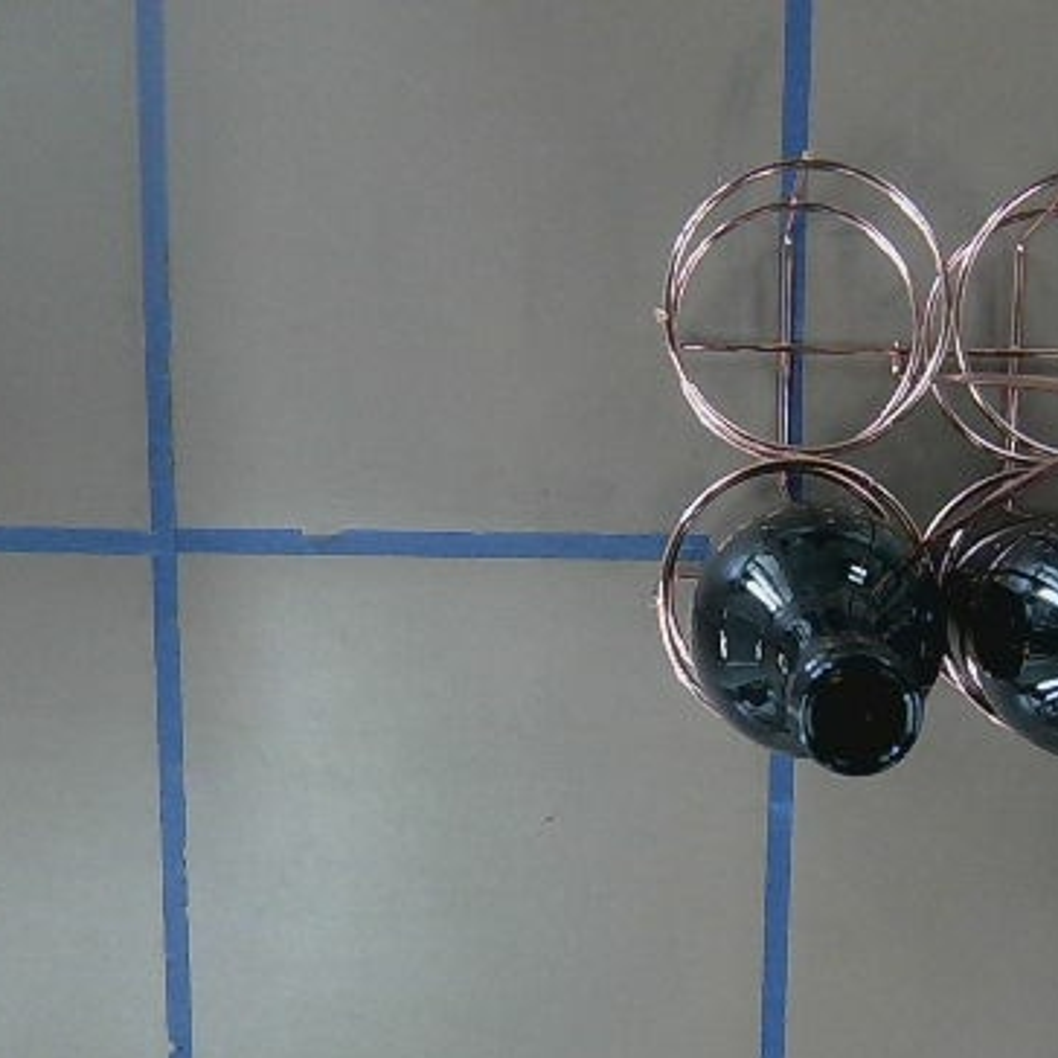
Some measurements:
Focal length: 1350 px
> Is the breadth of the wine bottle @ x=815, y=608 smaller than 120 millimetres?
yes
> Can you tell how far the wine bottle @ x=815, y=608 is from the camera? A rough figure will do. Spell it out.
three hundred fifty millimetres
